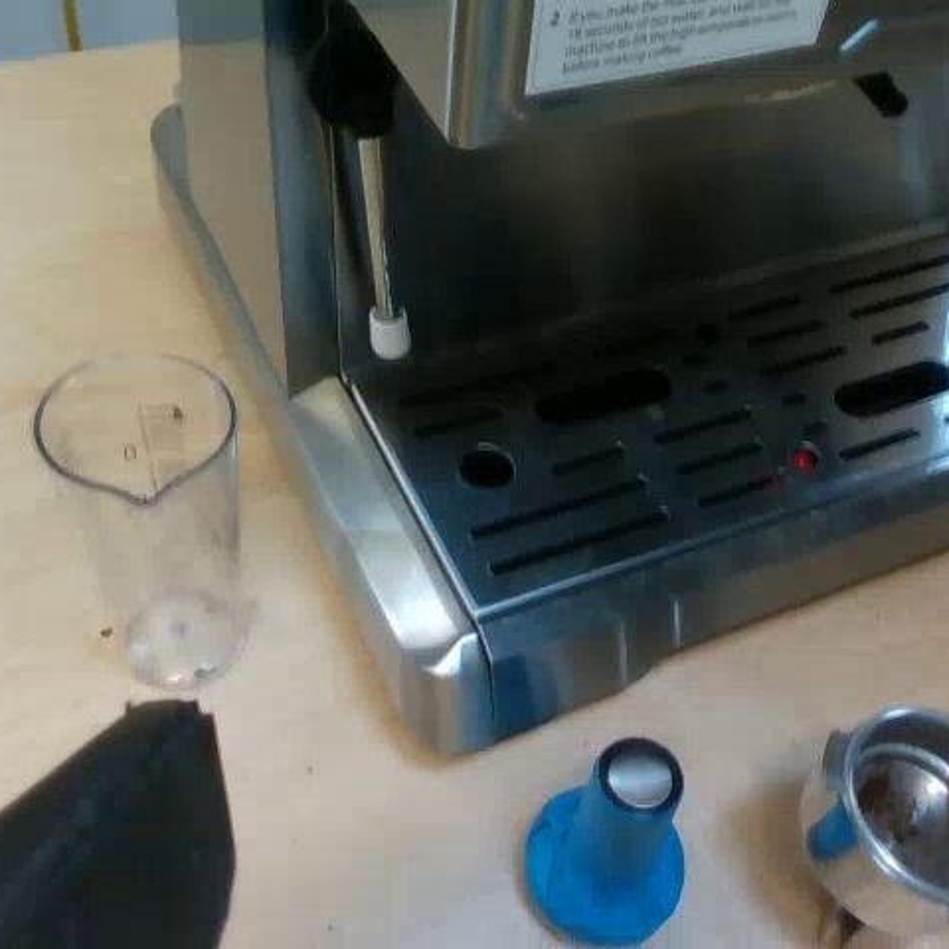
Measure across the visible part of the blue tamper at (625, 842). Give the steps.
True size ≈ 4.8 cm
Edge pixels: (526, 842), (683, 842)
Apparent size = 683 − 526 = 157 px
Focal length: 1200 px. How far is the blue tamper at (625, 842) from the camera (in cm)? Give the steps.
Distance from the camera = focal length × true size / apparent size = 1200 × 4.8 / 157 = 36.7 cm
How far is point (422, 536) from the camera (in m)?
0.386
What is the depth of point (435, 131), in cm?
36.4
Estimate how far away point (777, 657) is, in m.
0.444
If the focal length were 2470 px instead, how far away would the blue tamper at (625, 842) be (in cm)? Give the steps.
Distance from the camera = focal length × true size / apparent size = 2470 × 4.8 / 157 = 75.5 cm
